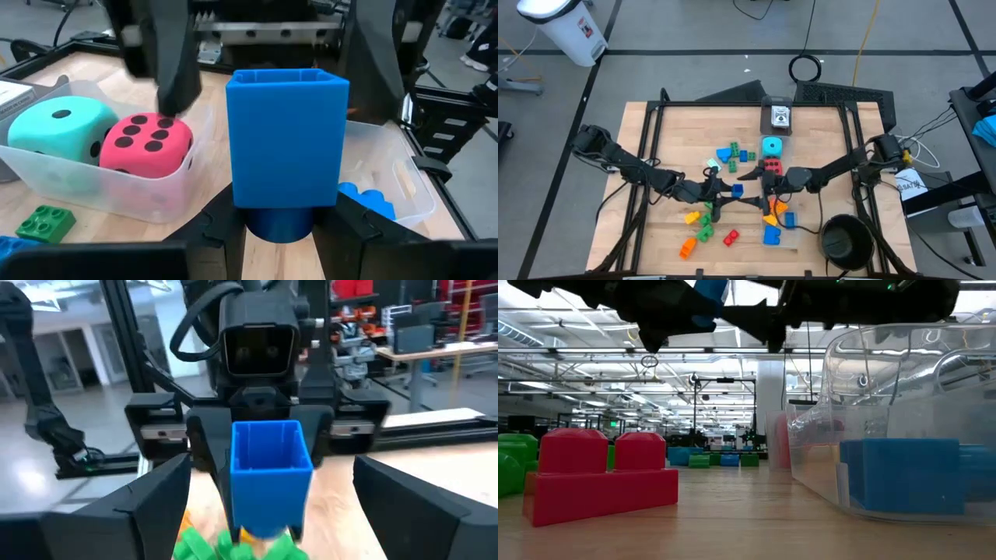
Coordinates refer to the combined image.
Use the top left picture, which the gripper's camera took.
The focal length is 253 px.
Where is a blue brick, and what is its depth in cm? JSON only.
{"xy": [287, 143], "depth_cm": 6.9}
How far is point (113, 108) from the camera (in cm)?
33.9
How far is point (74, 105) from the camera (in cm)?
27.7
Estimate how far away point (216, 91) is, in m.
0.515
